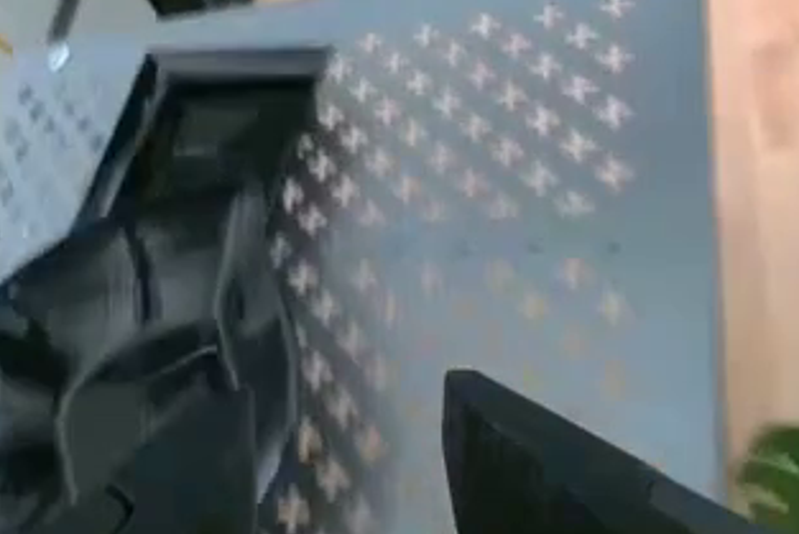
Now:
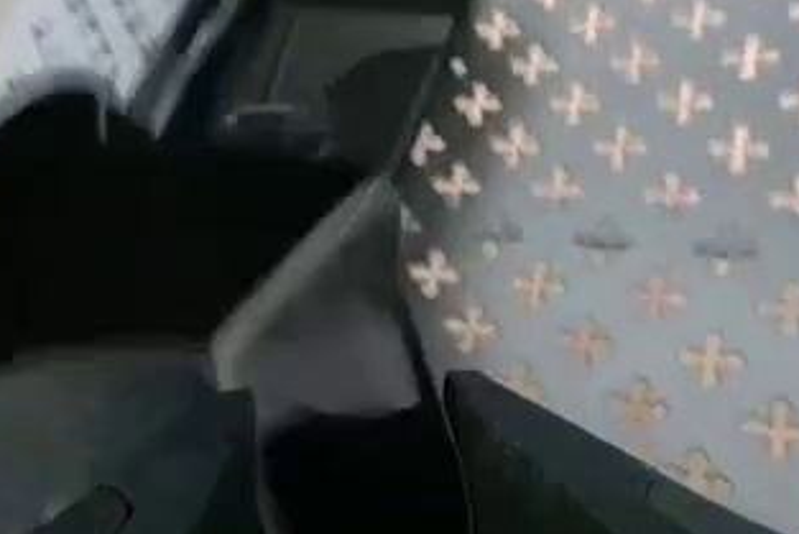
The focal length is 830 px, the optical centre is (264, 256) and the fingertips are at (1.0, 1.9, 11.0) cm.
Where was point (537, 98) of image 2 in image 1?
[357, 161]
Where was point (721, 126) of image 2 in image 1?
[461, 172]
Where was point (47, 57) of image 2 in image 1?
[19, 154]
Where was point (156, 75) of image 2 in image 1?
[108, 166]
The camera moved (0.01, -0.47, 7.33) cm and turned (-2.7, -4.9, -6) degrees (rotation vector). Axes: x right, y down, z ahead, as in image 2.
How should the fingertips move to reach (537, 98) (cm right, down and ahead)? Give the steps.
Same point in image 1: (357, 161)
Lens distortion: small
With the camera's turn undone = (357, 161) rotated by (2.7, 4.9, 6) degrees = (442, 134)
Parallax in x = 442 - 537 = -95 px
Pixels from centre = 442 - 264 = 178 px
Depth = (focal length × move right - pixels from centre × move ahead) / parallax = (830 × 0.01 - 178 × 7.33) / (-95) = (8.3 - 1304.74) / (-95) = -1296.44 / (-95) = 13.6 cm
Right of the camera = (x - centre x) × depth / focal length = (537 - 264) × 13.6 / 830 = 4.5 cm
Down from the camera = (y - centre y) × depth / focal length = (98 - 256) × 13.6 / 830 = -2.6 cm
From the fingertips = (right, down, depth) - fingertips = (4.5, -2.6, 13.6) - (1.0, 1.9, 11.0) = (3.5, -4.5, 2.6) cm
If I closed now, would that point be between the fingertips? no
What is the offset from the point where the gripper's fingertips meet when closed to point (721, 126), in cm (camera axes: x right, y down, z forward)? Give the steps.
Same point in image 1: (461, 172)
Lens distortion: small
With the camera's turn undone = (461, 172) rotated by (2.7, 4.9, 6) degrees = (549, 155)
Parallax in x = 549 - 721 = -172 px
Pixels from centre = 549 - 264 = 285 px
Depth = (focal length × move right - pixels from centre × move ahead) / parallax = (830 × 0.01 - 285 × 7.33) / (-172) = (8.3 - 2089.05) / (-172) = -2080.75 / (-172) = 12.1 cm
Right of the camera = (x - centre x) × depth / focal length = (721 - 264) × 12.1 / 830 = 6.7 cm
Down from the camera = (y - centre y) × depth / focal length = (126 - 256) × 12.1 / 830 = -1.9 cm
From the fingertips = (right, down, depth) - fingertips = (6.7, -1.9, 12.1) - (1.0, 1.9, 11.0) = (5.7, -3.8, 1.1) cm
If I closed now, would that point be between the fingertips? no
